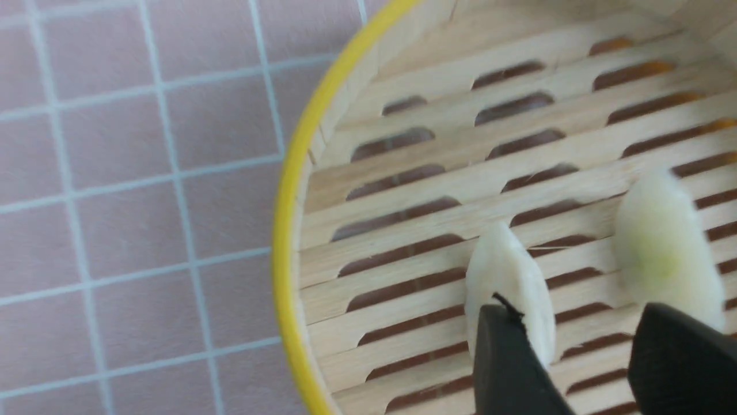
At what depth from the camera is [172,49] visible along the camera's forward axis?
22.4 centimetres

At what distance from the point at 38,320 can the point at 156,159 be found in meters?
0.083

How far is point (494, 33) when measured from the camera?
0.627 ft

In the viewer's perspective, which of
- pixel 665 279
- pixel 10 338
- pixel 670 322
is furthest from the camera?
pixel 10 338

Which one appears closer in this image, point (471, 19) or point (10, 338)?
point (471, 19)

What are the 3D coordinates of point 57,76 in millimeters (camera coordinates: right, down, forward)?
(-133, -58, 221)

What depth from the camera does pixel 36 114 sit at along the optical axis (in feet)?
0.724

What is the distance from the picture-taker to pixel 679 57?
18.9 centimetres

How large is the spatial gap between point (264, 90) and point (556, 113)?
121 millimetres

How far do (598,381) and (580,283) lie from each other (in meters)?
0.035

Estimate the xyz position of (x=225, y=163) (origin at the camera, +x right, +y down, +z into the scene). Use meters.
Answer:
(-0.063, -0.022, 0.224)

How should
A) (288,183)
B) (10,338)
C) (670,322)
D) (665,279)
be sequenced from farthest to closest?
1. (10,338)
2. (665,279)
3. (288,183)
4. (670,322)

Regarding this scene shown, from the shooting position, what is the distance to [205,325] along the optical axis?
22.1 centimetres

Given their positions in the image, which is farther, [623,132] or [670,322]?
[623,132]

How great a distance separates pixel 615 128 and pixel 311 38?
129 millimetres

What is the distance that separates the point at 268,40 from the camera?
0.742 ft

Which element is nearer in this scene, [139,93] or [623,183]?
[623,183]

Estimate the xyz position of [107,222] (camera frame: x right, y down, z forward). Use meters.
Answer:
(-0.112, 0.004, 0.221)

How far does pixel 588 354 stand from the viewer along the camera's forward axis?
18.4cm

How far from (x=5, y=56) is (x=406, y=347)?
20.6 cm

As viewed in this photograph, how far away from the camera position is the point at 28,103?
22.1 centimetres

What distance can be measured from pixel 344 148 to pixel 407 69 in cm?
3.7

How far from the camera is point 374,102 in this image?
18.9 cm
